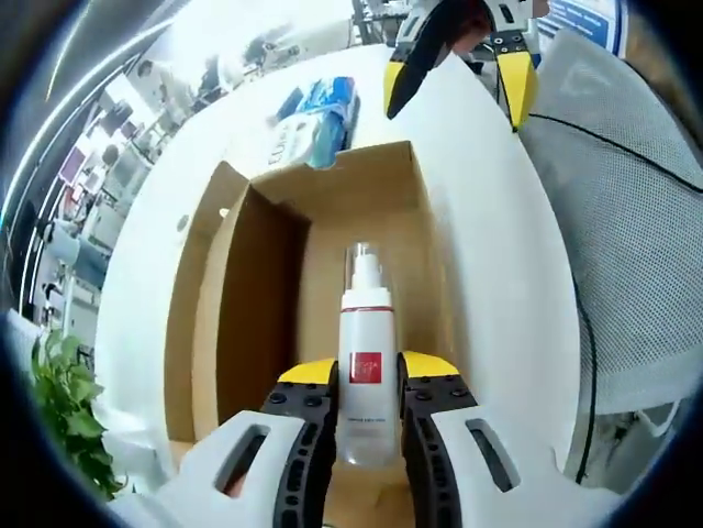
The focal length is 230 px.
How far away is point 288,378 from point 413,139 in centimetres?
31.7

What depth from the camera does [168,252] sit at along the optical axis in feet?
1.117

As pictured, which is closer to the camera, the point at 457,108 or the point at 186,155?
the point at 457,108

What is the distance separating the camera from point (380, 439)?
7.9 cm

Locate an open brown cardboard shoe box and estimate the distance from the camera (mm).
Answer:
(374,198), 226 mm

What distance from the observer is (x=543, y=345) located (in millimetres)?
157

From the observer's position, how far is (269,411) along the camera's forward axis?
61 millimetres

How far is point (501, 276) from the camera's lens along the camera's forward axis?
0.641ft

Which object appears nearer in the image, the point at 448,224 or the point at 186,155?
the point at 448,224

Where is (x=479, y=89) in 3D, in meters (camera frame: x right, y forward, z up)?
(0.228, 0.322, 0.321)

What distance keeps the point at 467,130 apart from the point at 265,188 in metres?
0.284

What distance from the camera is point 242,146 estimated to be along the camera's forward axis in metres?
0.408

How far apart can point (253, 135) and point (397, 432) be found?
21.12 inches

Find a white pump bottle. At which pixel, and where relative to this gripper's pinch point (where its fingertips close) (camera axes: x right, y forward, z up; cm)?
(365, 364), offset (0.4, -2.4, 0.1)

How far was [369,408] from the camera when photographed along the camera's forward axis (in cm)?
8.7

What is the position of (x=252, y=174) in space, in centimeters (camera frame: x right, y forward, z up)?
(-18.6, 35.1, 14.0)

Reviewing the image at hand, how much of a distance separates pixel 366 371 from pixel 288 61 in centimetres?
440.1

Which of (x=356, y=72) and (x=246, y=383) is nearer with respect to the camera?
(x=246, y=383)

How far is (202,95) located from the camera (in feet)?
6.746
